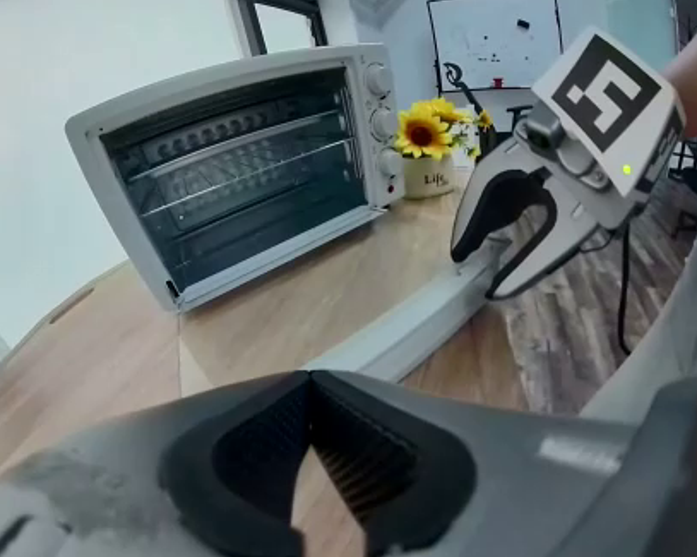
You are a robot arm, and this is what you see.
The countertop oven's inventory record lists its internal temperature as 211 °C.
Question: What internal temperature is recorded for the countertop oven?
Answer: 211 °C

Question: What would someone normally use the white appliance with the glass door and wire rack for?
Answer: It is a toaster oven, normally used for baking, toasting or reheating food.

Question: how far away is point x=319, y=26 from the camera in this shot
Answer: 1523 mm.

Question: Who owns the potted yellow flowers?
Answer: Can't tell from the photo.

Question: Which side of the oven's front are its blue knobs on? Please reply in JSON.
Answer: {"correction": "the knobs are white, not blue", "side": "right"}

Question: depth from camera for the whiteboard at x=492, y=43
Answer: 1667 mm.

